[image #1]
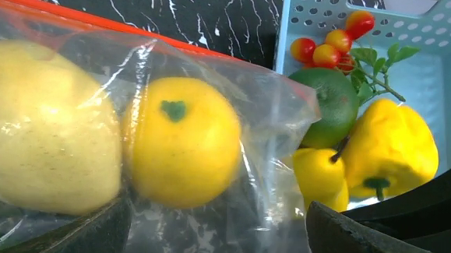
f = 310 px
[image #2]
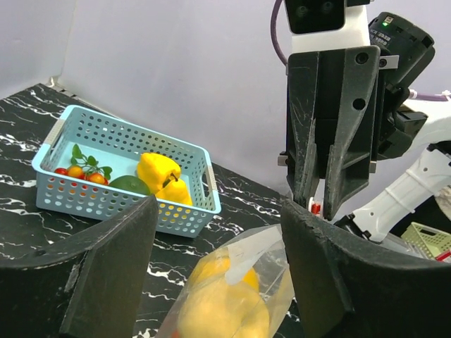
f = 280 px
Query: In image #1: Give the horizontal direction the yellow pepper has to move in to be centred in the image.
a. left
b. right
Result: a
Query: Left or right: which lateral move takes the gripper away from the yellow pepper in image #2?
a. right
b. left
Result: a
